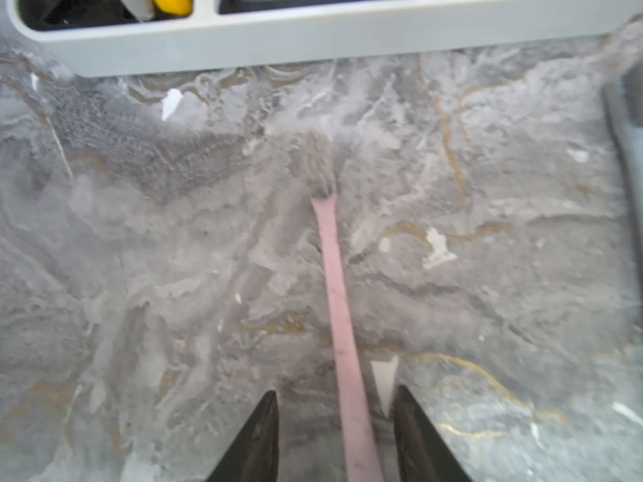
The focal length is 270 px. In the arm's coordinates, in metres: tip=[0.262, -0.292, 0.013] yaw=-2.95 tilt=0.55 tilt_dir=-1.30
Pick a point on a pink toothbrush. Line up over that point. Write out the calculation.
Pink toothbrush: pixel (362, 459)
Going straight down, the gripper lands at: (336, 395)
Error right in the image ≈ 0.009 m
Error up in the image ≈ -0.020 m
Image right, in the arm's axes = (cos(yaw), sin(yaw)) = (cos(-2.95), sin(-2.95)) = (-0.982, -0.190)
Image up, in the arm's axes = (-sin(yaw), cos(yaw)) = (0.190, -0.982)
Move = error right × image right + error up × image up = 0.009 × (-0.982, -0.190) + (-0.020) × (0.190, -0.982) = (-0.013, 0.018) m
Goal = tip + move = (0.262, -0.292) + (-0.013, 0.018) = (0.249, -0.274) m
Length of the move = √((-0.013)² + 0.018²) = 0.022 m
Lined up to begin with (within 0.02 m)? 0.022 ≥ 0.02, so no
